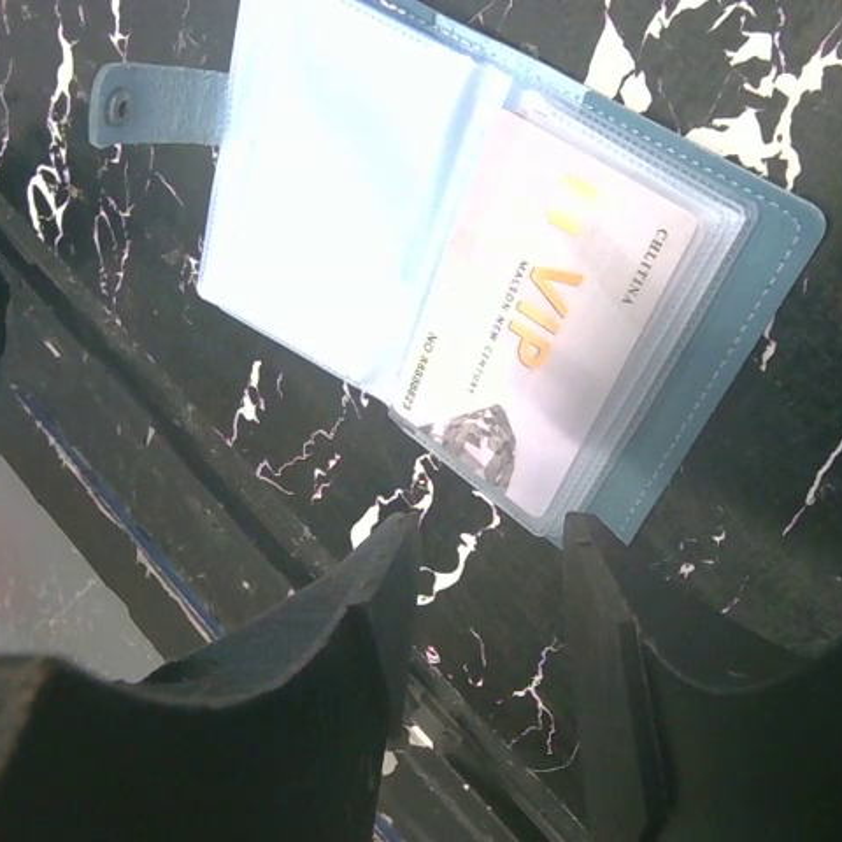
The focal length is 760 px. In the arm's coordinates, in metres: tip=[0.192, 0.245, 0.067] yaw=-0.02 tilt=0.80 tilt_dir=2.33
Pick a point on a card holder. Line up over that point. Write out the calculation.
Card holder: at (479, 241)
Going straight down, the gripper lands at: (597, 457)
Offset right in the image ≈ -0.032 m
Offset up in the image ≈ 0.049 m
Image right, in the arm's axes = (cos(yaw), sin(yaw)) = (cos(-0.02), sin(-0.02)) = (1.000, -0.020)
Image up, in the arm's axes = (-sin(yaw), cos(yaw)) = (0.020, 1.000)
Move = offset right × image right + offset up × image up = -0.032 × (1.000, -0.020) + 0.049 × (0.020, 1.000) = (-0.031, 0.050) m
Goal = tip + move = (0.192, 0.245) + (-0.031, 0.050) = (0.161, 0.295) m
Length of the move = √((-0.031)² + 0.050²) = 0.059 m
Lined up before moving (within 0.02 m)? 0.059 ≥ 0.02, so no
